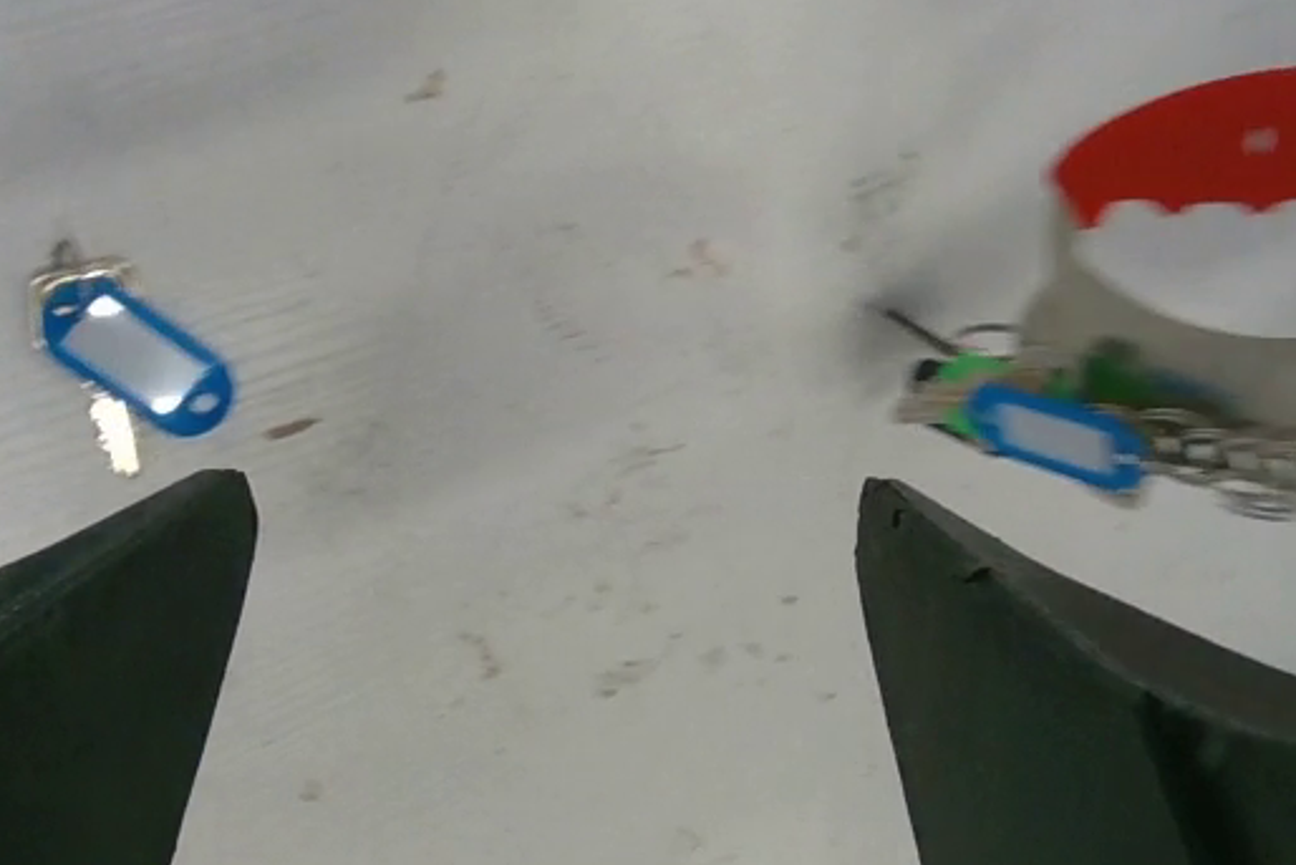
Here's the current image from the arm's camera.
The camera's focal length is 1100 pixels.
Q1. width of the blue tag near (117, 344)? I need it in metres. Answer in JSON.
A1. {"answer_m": 0.021}

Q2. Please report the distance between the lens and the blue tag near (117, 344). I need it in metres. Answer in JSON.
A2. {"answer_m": 0.254}

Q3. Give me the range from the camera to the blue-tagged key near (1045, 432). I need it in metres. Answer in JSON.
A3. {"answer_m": 0.251}

